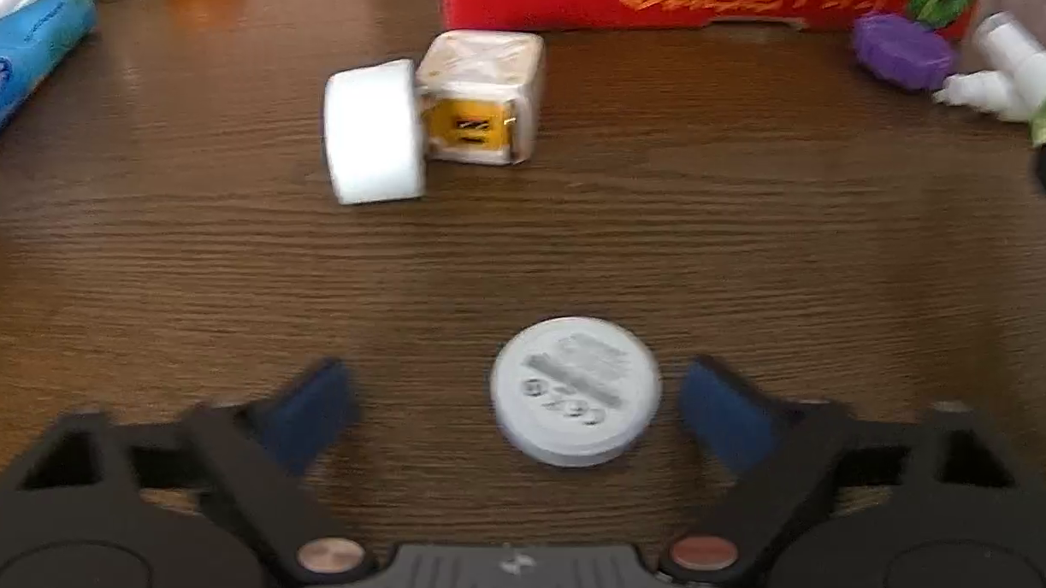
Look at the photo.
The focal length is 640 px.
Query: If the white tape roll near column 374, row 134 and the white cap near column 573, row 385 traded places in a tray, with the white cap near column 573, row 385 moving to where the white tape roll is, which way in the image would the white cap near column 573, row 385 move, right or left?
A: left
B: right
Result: A
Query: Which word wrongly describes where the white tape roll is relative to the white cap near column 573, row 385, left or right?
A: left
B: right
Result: B
